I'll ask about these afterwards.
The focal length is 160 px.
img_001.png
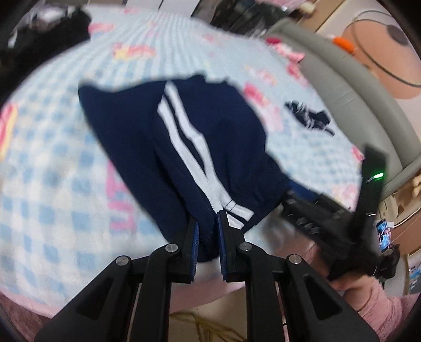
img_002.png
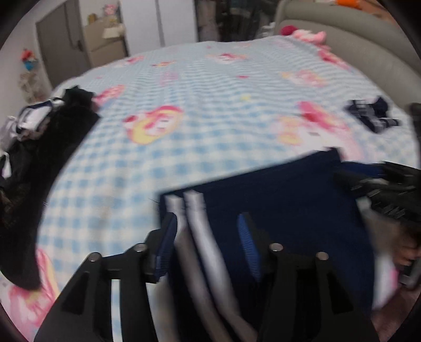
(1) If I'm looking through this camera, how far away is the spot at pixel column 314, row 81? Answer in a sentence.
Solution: It's roughly 38.7 centimetres from the lens.
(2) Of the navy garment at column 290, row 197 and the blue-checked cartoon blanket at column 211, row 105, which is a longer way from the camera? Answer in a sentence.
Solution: The blue-checked cartoon blanket is further.
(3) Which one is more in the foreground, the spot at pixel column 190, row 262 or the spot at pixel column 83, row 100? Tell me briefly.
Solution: The spot at pixel column 190, row 262.
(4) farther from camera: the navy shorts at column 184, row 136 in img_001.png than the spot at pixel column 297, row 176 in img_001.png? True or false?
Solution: false
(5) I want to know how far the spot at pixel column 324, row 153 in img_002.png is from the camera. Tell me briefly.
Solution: Roughly 19.1 centimetres.
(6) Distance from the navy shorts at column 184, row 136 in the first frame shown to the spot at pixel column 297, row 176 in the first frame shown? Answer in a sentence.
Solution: I'd say 20.9 centimetres.
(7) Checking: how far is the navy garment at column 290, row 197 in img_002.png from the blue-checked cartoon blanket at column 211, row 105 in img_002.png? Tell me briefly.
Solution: 22.4 centimetres
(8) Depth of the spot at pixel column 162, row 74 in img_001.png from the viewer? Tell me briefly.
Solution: 23.6 centimetres from the camera.
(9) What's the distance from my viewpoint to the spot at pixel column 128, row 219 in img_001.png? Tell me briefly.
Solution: 11.4 centimetres.
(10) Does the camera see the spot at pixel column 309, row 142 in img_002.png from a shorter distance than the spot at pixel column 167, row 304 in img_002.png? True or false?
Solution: false
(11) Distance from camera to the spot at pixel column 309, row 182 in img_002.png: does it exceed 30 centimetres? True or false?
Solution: false
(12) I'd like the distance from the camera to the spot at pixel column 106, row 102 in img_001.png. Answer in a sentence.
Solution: The spot at pixel column 106, row 102 in img_001.png sits about 14.6 centimetres away.
